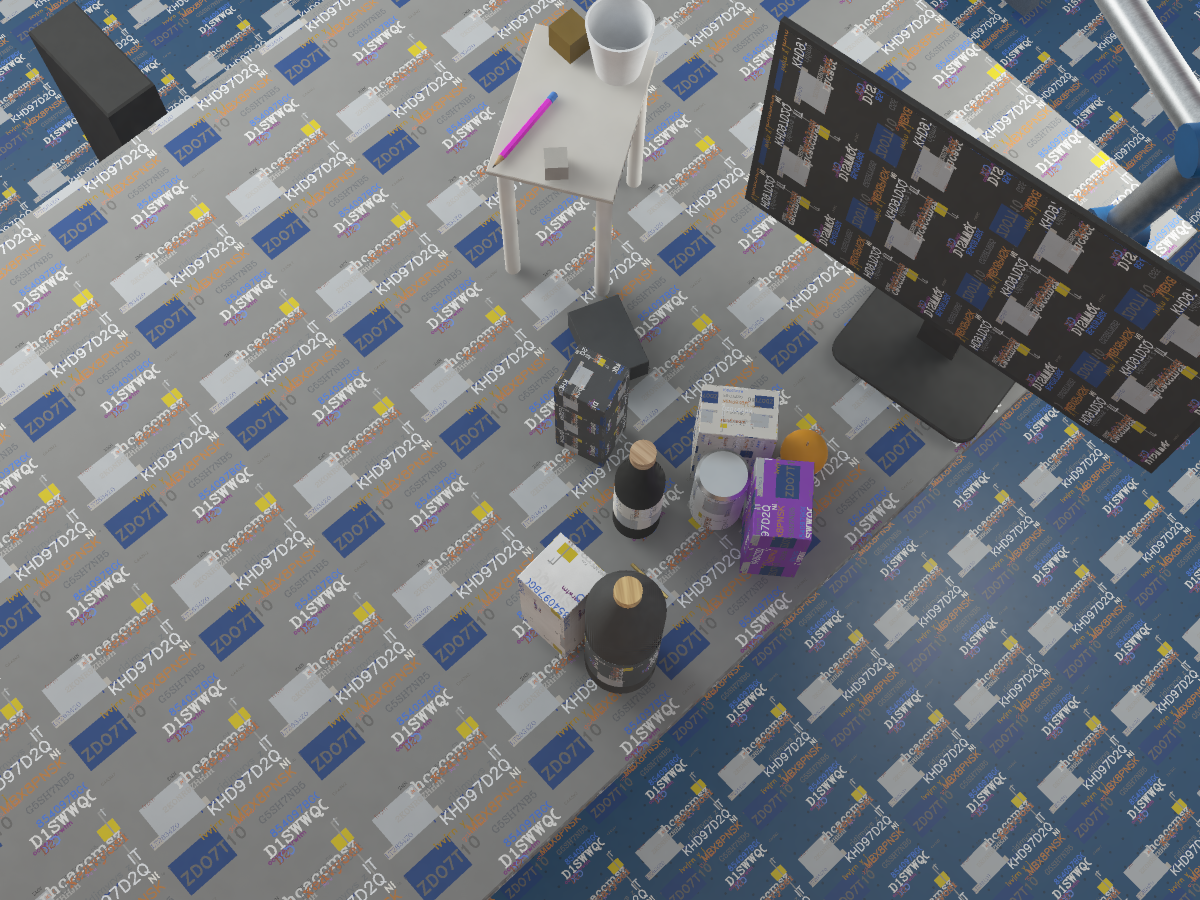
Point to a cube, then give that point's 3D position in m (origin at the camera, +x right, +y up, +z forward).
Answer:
(569, 36), at (-0.036, 0.488, 1.818)

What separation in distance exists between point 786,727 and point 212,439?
4.135 ft

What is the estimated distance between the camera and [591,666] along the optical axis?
1.806 metres

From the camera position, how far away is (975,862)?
269.0 centimetres

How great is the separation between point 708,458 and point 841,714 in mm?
1092

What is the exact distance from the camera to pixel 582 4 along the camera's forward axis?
7.252ft

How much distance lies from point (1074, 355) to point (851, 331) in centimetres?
32.4

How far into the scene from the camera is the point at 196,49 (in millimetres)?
3256

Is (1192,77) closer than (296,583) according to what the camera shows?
Yes

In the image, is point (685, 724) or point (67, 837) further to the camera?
point (685, 724)

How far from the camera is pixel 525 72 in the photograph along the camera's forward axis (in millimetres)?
1844

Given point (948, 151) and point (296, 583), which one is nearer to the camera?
point (948, 151)

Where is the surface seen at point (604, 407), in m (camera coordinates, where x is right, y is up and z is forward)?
(0.005, 0.049, 1.790)

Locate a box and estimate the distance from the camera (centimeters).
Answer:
(735,423), 181.5 centimeters

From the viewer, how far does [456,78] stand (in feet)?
7.100

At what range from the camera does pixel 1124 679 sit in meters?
2.807

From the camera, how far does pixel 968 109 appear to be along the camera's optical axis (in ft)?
7.076

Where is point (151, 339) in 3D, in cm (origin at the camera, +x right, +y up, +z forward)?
(-58.7, 14.5, 201.8)

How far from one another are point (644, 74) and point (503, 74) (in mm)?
382
